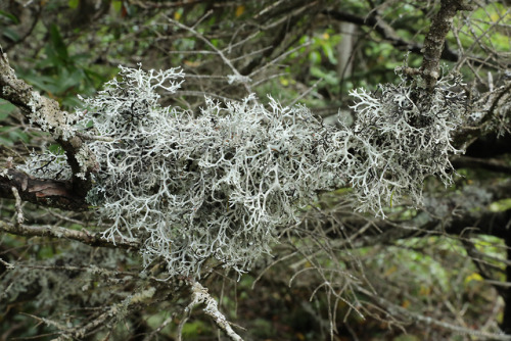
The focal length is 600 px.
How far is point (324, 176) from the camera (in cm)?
40.3
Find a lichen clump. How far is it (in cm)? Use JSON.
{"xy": [250, 164], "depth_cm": 39.3}
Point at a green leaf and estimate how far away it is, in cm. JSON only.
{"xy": [58, 43], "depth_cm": 63.7}
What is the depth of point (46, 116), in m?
0.367
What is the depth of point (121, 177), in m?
0.397
